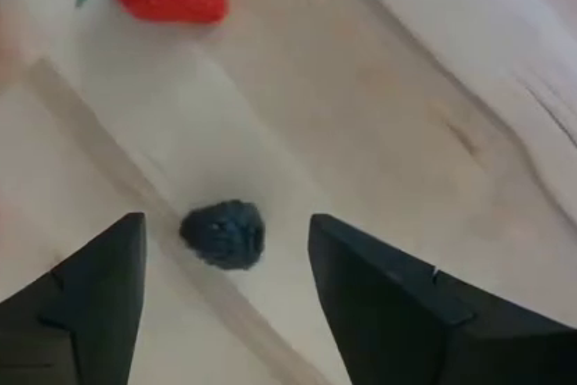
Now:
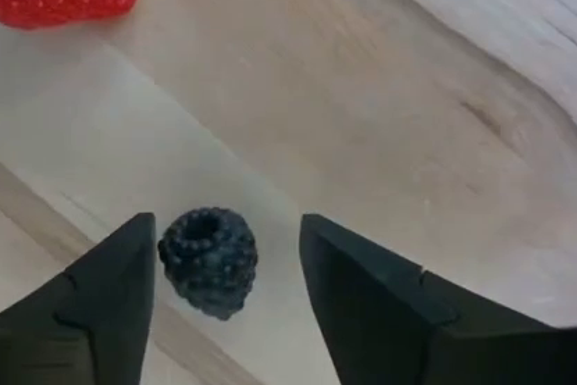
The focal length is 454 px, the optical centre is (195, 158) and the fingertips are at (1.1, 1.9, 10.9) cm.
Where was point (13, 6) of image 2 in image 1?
[148, 3]
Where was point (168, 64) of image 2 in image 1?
[241, 64]
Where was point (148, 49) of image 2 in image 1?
[228, 51]
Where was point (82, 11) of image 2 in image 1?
[190, 15]
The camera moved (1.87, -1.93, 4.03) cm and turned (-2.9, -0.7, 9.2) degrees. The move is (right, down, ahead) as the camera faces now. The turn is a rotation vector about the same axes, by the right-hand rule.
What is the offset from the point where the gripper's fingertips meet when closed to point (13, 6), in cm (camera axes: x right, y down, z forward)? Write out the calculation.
Match in image 1: (148, 3)
Lens distortion: small
Without the rotation = (148, 3) rotated by (2.9, 0.7, -9.2) degrees = (126, -13)
Disparity in x = 126 - 13 = 113 px
Pixels from centre = 126 - 195 = -69 px
Depth = (focal length × move right - pixels from centre × move ahead) / disparity = (454 × 1.87 - (-69) × 4.03) / 113 = (848.98 - (-278.07)) / 113 = 1127.05 / 113 = 10.0 cm
Right of the camera = (x - centre x) × depth / focal length = (13 - 195) × 10.0 / 454 = -4.0 cm
Down from the camera = (y - centre y) × depth / focal length = (6 - 158) × 10.0 / 454 = -3.3 cm
From the fingertips = (right, down, depth) - fingertips = (-4.0, -3.3, 10.0) - (1.1, 1.9, 10.9) = (-5.1, -5.2, -0.9) cm
Would the fingertips close on that exact spot? no
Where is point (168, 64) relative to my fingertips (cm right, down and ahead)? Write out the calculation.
Match in image 1: (241, 64)
Lens distortion: small
Without the rotation = (241, 64) rotated by (2.9, 0.7, -9.2) degrees = (229, 33)
Disparity in x = 229 - 168 = 61 px
Pixels from centre = 229 - 195 = 34 px
Depth = (focal length × move right - pixels from centre × move ahead) / disparity = (454 × 1.87 - 34 × 4.03) / 61 = (848.98 - 137.02) / 61 = 711.96 / 61 = 11.7 cm
Right of the camera = (x - centre x) × depth / focal length = (168 - 195) × 11.7 / 454 = -0.7 cm
Down from the camera = (y - centre y) × depth / focal length = (64 - 158) × 11.7 / 454 = -2.4 cm
From the fingertips = (right, down, depth) - fingertips = (-0.7, -2.4, 11.7) - (1.1, 1.9, 10.9) = (-1.8, -4.3, 0.8) cm
Would the fingertips close on that exact spot? no
